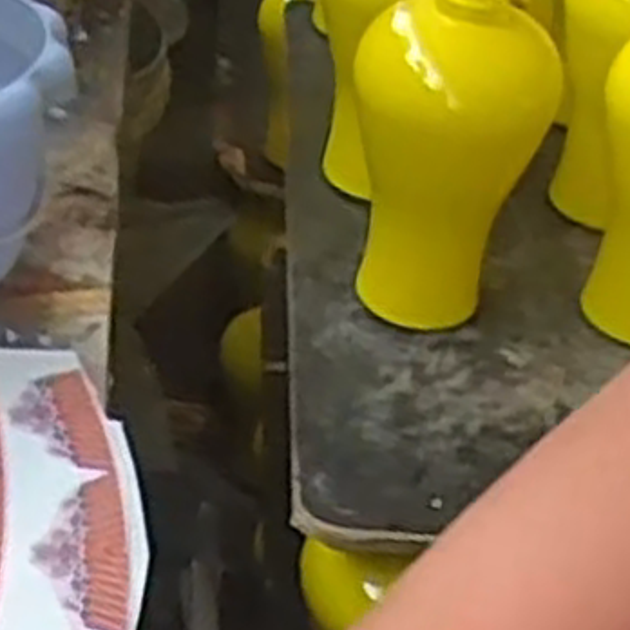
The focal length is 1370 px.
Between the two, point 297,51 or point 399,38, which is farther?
point 297,51

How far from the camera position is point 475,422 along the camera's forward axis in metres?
0.702

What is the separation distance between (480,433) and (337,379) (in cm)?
7.9

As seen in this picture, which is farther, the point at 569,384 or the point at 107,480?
the point at 569,384

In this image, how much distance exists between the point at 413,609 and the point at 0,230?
0.986 feet

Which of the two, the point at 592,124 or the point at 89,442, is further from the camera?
the point at 592,124

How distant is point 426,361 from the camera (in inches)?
29.14

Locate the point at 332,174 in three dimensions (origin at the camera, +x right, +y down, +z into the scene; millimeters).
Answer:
(11, -87, 857)

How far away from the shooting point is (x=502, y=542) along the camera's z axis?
1.199 ft

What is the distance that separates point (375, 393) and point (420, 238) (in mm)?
85

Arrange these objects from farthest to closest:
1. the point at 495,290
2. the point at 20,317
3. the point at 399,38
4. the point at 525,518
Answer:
the point at 495,290 > the point at 399,38 > the point at 20,317 > the point at 525,518

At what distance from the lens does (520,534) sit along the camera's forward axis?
365 mm

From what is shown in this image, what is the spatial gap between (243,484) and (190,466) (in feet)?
0.175

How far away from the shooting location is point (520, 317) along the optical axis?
77.4 cm

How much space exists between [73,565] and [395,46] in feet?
1.026

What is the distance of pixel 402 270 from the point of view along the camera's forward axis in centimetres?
73.6

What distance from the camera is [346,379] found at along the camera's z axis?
714 mm

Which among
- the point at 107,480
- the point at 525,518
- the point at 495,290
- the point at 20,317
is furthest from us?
the point at 495,290

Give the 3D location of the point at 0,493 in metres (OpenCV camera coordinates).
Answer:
(-0.123, 0.070, 0.530)

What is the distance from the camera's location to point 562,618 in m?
0.353

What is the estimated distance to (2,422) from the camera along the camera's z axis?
22.00 inches

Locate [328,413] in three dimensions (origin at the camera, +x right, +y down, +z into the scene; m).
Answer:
(0.007, 0.050, 0.690)
